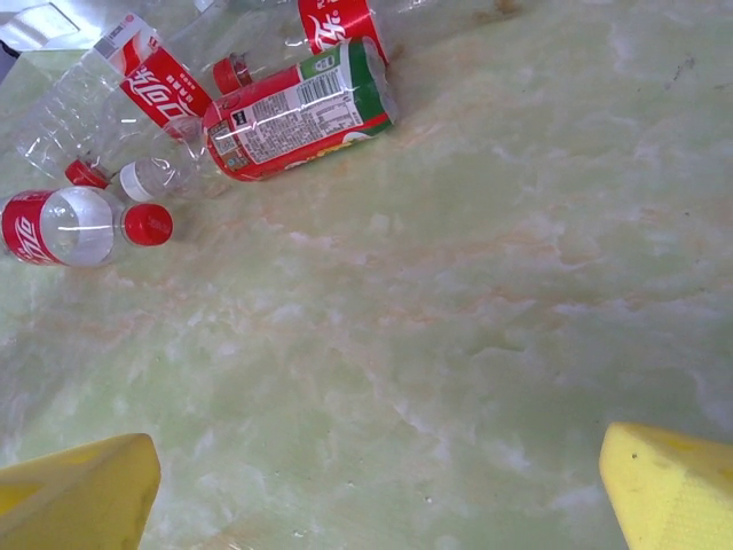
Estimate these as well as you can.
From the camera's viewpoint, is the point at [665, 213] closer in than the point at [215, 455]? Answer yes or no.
Yes
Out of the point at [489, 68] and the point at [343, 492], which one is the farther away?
The point at [489, 68]
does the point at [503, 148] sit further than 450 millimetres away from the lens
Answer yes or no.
No
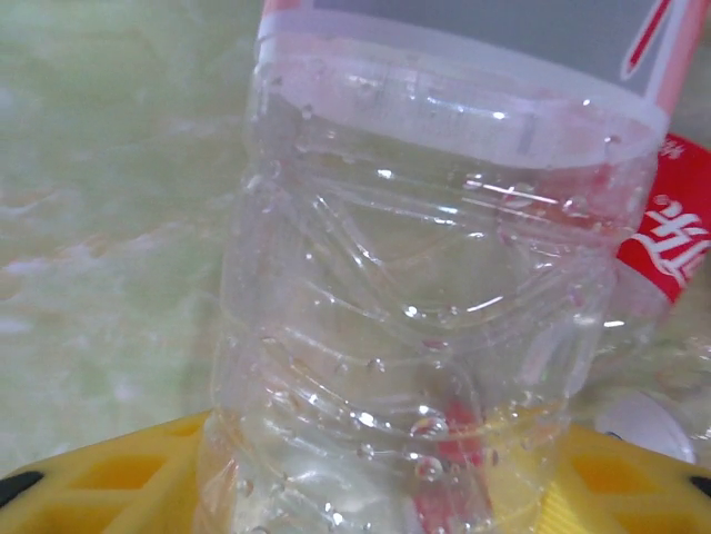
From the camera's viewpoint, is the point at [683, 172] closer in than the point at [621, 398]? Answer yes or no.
Yes
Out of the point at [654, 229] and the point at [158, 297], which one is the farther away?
The point at [158, 297]
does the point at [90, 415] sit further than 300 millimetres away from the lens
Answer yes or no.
No
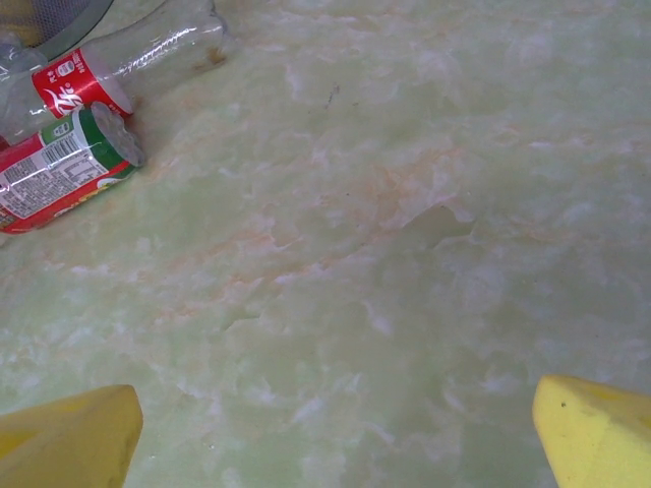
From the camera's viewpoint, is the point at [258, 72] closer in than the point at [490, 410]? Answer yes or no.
No
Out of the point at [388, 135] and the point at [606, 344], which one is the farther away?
The point at [388, 135]
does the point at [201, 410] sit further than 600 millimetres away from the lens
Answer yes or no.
No
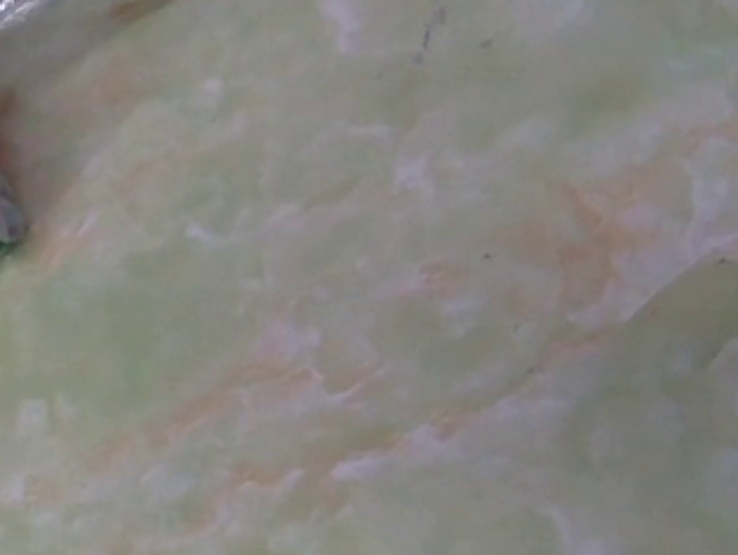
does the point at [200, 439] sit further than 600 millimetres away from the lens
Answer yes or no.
No
